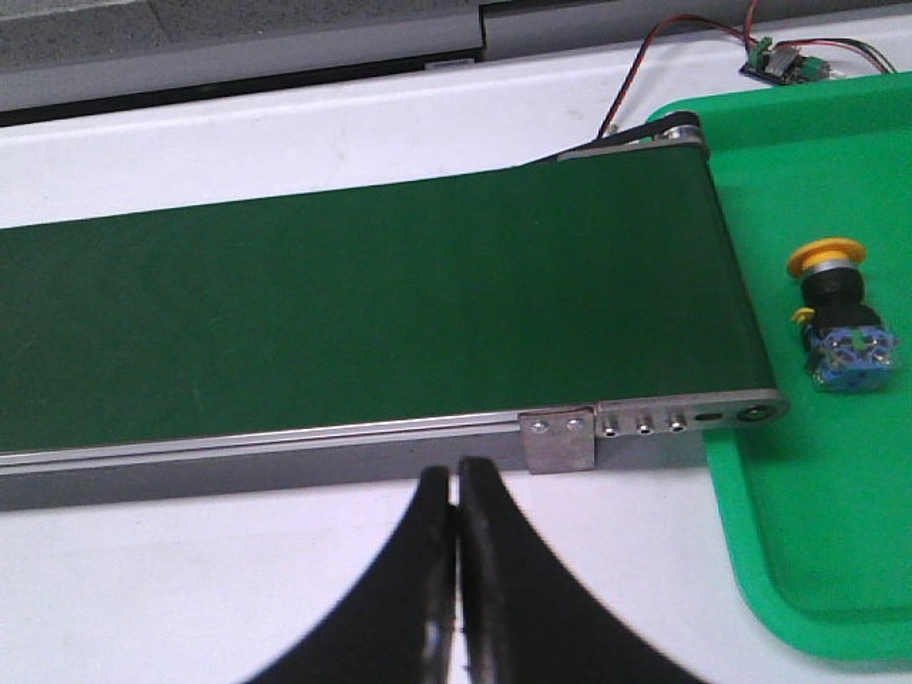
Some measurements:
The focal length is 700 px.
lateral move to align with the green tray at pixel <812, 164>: Right by 22 centimetres
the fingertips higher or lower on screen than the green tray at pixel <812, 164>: Lower
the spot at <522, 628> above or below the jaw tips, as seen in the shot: Below
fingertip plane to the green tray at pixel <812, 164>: 36 centimetres
